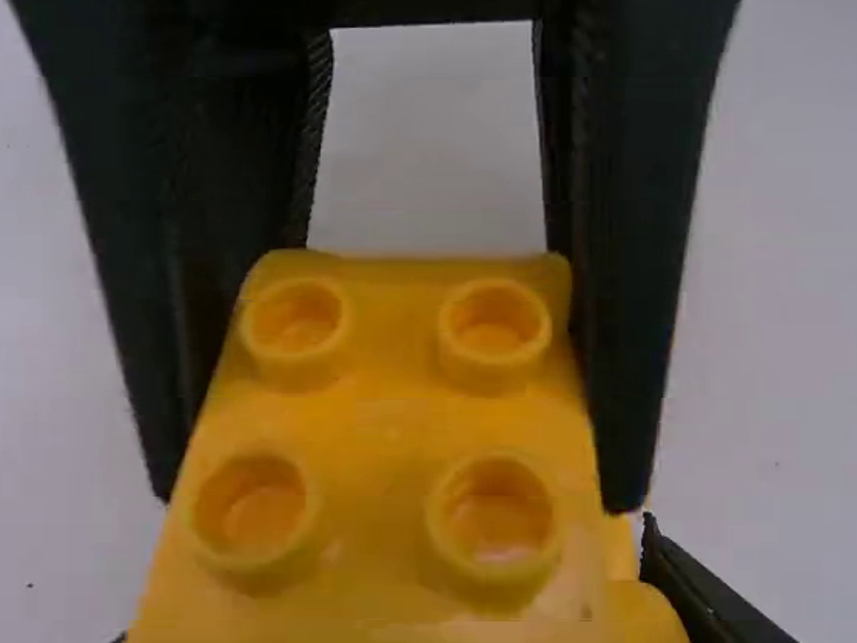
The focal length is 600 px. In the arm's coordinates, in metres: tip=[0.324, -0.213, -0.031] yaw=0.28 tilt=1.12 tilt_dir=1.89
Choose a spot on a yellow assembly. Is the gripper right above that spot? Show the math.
Yellow assembly: pixel (390, 545)
Going straight down, the gripper lands at: (452, 572)
Gap right in the picture ≈ -0.001 m
Gap up in the picture ≈ -0.014 m (measured in the arm's xy plane; from this camera angle, the point appears above the landing spot)
Picture right, in the arm's axes = (cos(yaw), sin(yaw)) = (cos(0.28), sin(0.28)) = (0.961, 0.276)
Picture up, in the arm's axes = (-sin(yaw), cos(yaw)) = (-0.276, 0.961)
Move = gap right × picture right + gap up × picture up = -0.001 × (0.961, 0.276) + (-0.014) × (-0.276, 0.961) = (0.003, -0.014) m
Goal = tip + move = (0.324, -0.213) + (0.003, -0.014) = (0.327, -0.227) m
Length of the move = √(0.003² + (-0.014)²) = 0.014 m
Lined up (within 0.02 m)? 0.014 < 0.02, so yes
